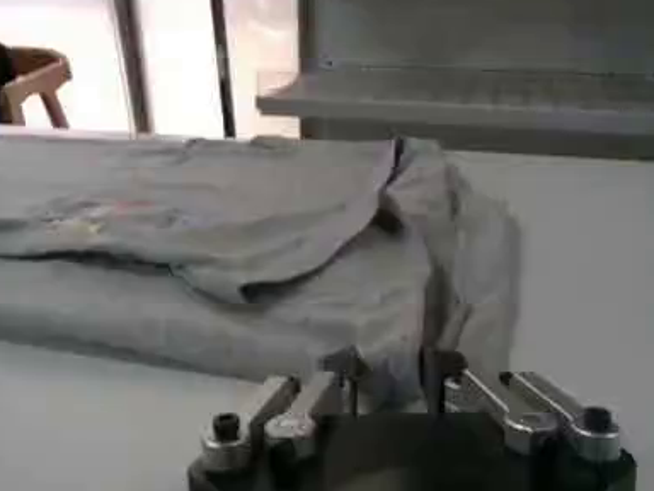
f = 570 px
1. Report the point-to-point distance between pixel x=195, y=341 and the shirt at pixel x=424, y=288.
11.4 centimetres.
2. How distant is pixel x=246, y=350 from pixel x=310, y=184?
23.3 centimetres.
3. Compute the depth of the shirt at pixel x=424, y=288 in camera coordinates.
28.6 centimetres.
